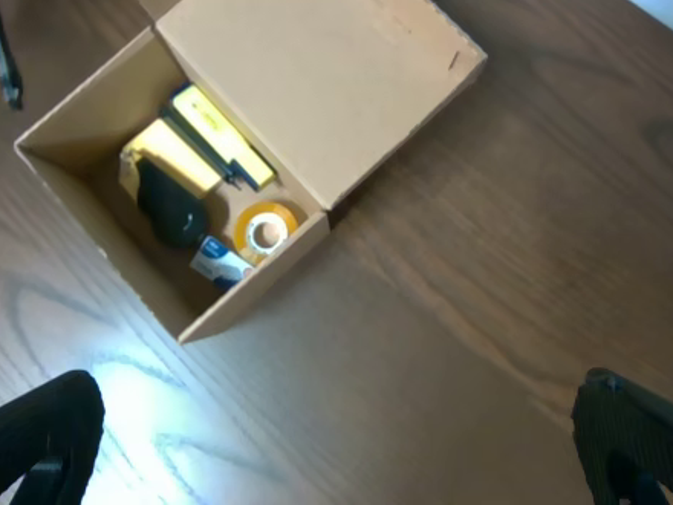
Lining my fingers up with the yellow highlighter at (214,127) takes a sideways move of 9.9 centimetres to the left.
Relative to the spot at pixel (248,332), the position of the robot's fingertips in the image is lower.
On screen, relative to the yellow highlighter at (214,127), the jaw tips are lower.
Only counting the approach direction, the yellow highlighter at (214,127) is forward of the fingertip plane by 34.2 centimetres.
